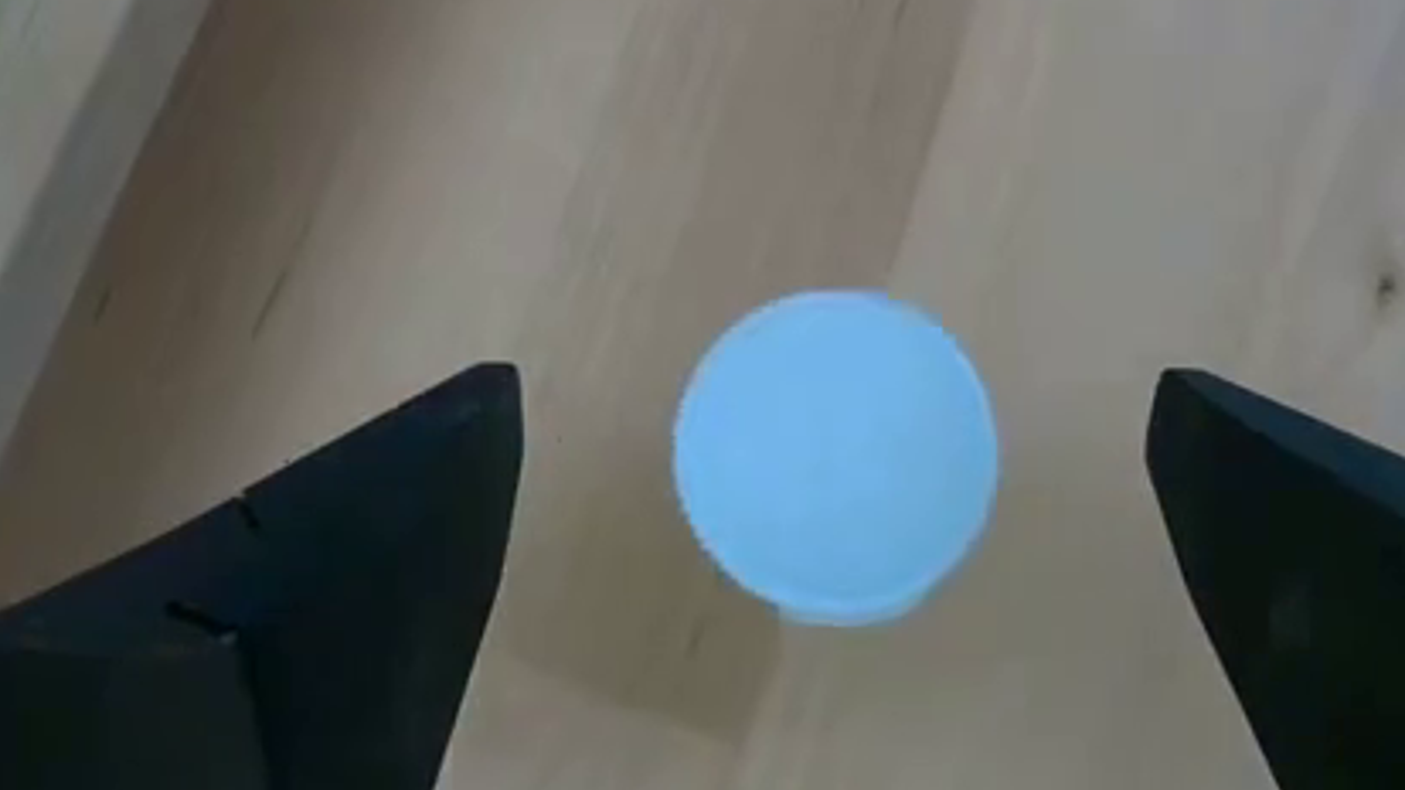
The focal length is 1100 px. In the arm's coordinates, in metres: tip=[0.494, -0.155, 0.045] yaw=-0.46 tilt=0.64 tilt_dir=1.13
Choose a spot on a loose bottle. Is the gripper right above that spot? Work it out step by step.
Loose bottle: pixel (835, 457)
Where the gripper would land: (836, 432)
Offset right in the picture ≈ -0.002 m
Offset up in the picture ≈ -0.005 m
Picture right, in the arm's axes = (cos(yaw), sin(yaw)) = (cos(-0.46), sin(-0.46)) = (0.896, -0.444)
Picture up, in the arm's axes = (-sin(yaw), cos(yaw)) = (0.444, 0.896)
Move = offset right × picture right + offset up × picture up = -0.002 × (0.896, -0.444) + (-0.005) × (0.444, 0.896) = (-0.004, -0.004) m
Target = tip + move = (0.494, -0.155) + (-0.004, -0.004) = (0.490, -0.159) m
Distance to move = √((-0.004)² + (-0.004)²) = 0.006 m
Lined up (within 0.02 m)? 0.006 < 0.02, so yes
